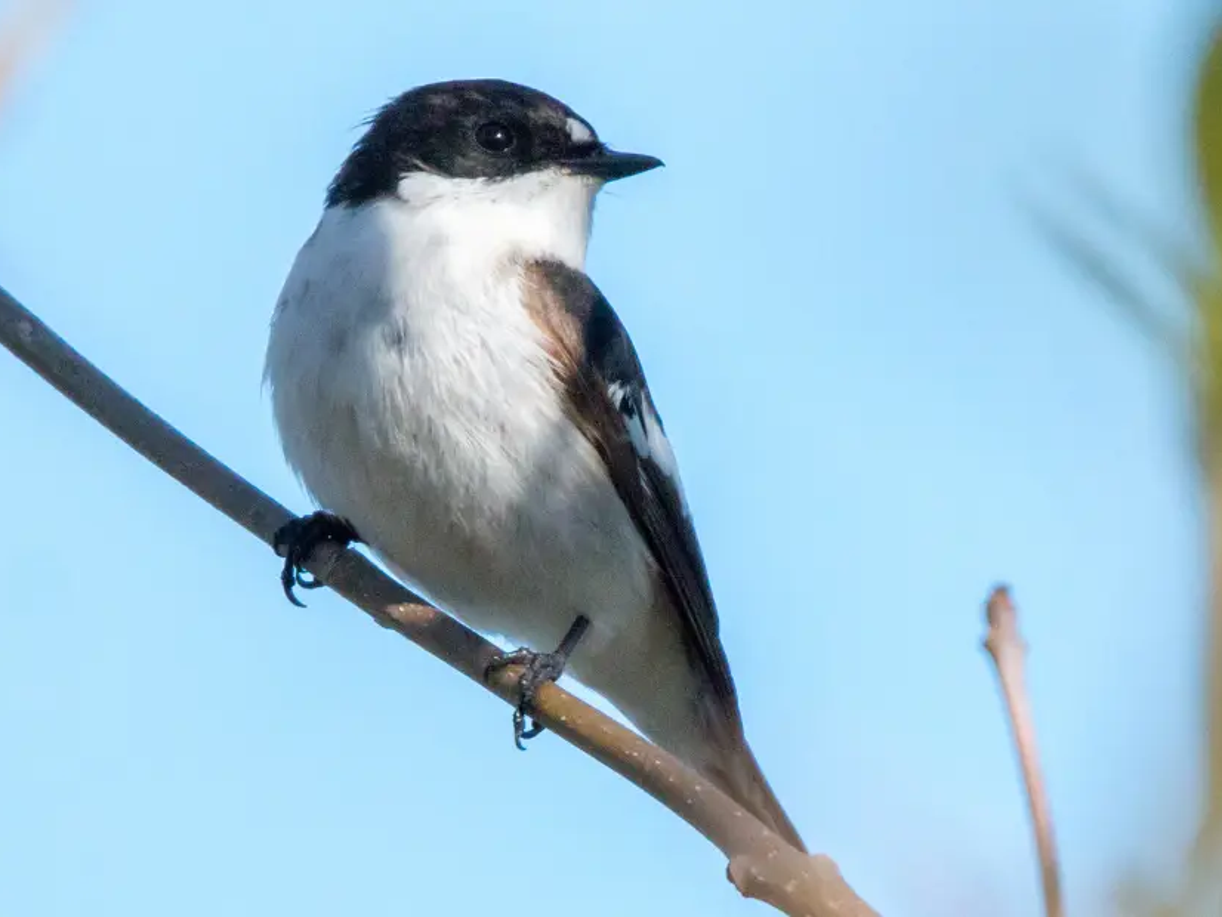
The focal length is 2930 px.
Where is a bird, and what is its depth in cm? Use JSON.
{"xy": [503, 416], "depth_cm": 38.5}
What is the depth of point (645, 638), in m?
0.417
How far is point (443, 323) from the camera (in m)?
0.386
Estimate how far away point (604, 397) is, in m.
0.405
